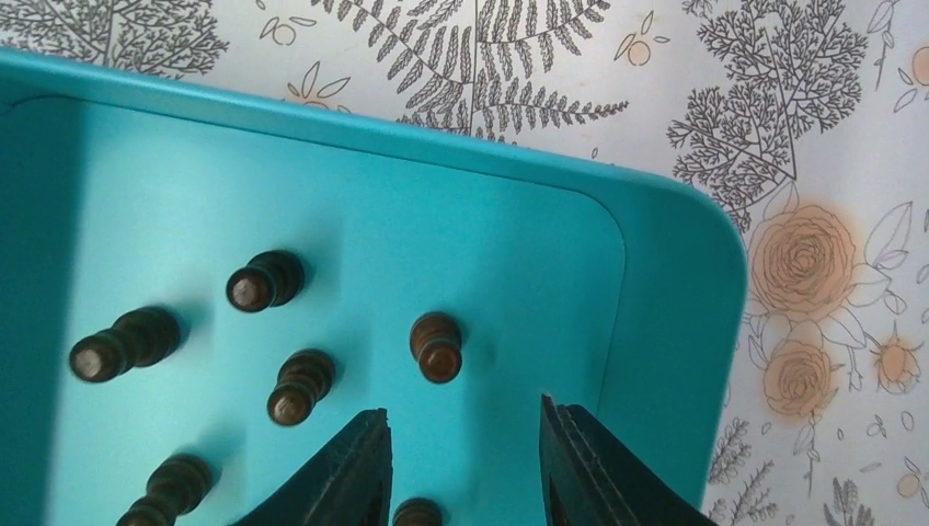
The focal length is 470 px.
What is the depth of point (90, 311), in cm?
12.9
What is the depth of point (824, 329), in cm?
16.3
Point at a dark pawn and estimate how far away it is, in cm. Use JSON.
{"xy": [140, 340], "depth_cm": 11.9}
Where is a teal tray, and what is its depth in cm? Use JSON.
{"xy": [169, 175], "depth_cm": 12.8}
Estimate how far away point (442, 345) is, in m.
0.119
